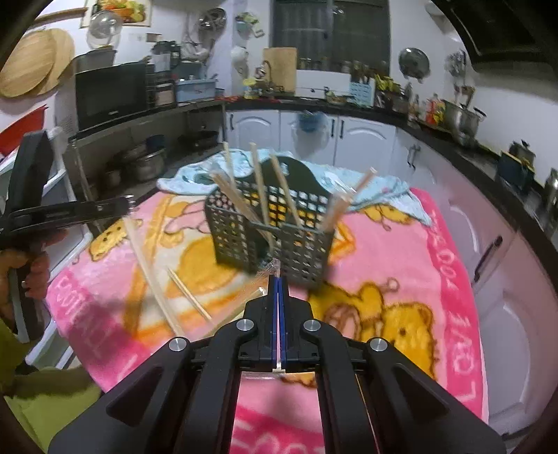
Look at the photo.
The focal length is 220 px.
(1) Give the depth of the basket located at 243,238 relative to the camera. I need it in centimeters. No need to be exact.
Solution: 29 centimeters
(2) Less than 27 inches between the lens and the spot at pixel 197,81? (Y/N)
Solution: N
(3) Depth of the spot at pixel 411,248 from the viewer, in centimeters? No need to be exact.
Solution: 36 centimeters
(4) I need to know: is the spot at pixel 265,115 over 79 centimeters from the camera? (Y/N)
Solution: Y
